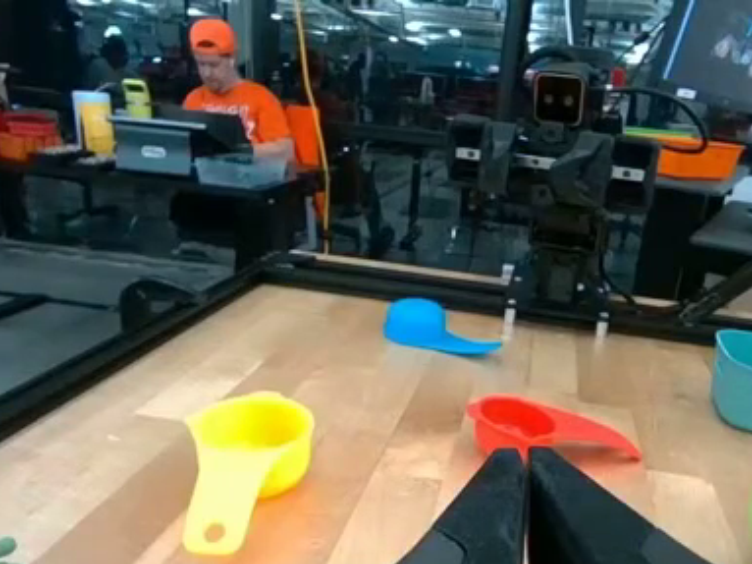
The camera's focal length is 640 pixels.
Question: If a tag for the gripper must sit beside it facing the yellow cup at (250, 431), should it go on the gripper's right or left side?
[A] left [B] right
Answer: A

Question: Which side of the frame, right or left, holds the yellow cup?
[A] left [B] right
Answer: A

